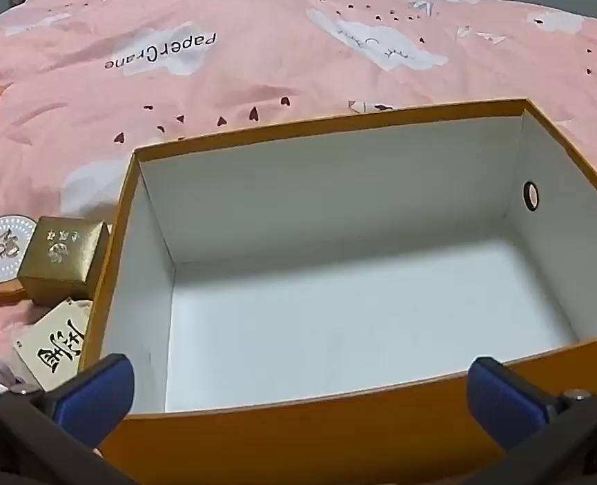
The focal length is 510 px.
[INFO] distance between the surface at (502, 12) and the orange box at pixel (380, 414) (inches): 45.5
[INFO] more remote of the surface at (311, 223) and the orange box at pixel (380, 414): surface at (311, 223)
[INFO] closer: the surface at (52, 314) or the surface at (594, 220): surface at (594, 220)
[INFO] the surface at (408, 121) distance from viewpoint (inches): 13.9
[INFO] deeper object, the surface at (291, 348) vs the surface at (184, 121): surface at (184, 121)
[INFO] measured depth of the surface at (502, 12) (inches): 42.2
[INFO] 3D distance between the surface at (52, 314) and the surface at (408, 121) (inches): 11.3
